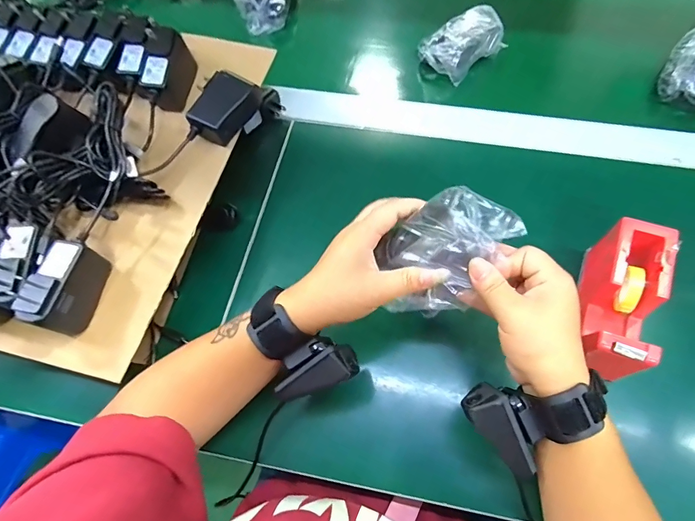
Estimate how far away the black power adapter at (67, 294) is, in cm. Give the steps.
Opposite edges: (82, 244), (42, 328)
True size: about 7.9 cm
Size in the image = sqrt((82 - 42)^2 + (328 - 244)^2) = 93 px
Focal length: about 380 px
Depth = focal length * true size / size in the image = 380 * 7.9 / 93 = 32.3 cm
